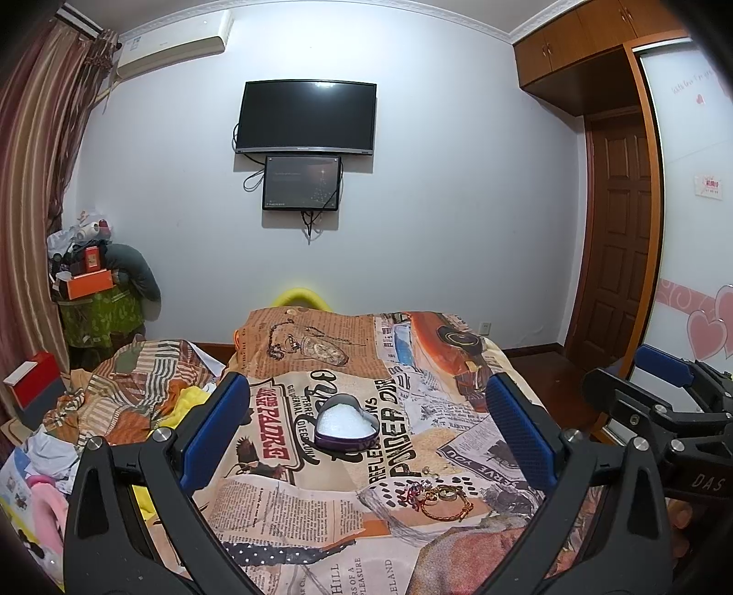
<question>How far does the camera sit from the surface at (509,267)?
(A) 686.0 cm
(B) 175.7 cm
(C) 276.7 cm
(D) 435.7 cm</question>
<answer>(B)</answer>
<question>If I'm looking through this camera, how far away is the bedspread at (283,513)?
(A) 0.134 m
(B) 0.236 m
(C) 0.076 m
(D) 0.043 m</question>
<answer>(B)</answer>
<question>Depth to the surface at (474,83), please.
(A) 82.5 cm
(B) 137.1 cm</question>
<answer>(B)</answer>
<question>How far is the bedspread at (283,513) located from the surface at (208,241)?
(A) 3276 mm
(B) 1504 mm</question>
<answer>(B)</answer>
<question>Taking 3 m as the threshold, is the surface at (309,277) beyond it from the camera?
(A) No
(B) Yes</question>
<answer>(A)</answer>
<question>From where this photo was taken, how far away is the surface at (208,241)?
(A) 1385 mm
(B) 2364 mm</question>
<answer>(A)</answer>
